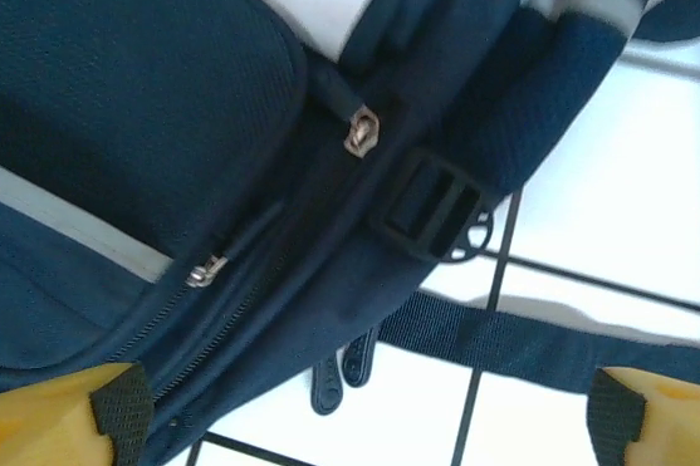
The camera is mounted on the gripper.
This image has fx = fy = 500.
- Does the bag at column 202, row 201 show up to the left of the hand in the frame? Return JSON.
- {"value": true}
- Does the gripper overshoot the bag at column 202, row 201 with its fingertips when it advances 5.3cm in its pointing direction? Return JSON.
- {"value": false}
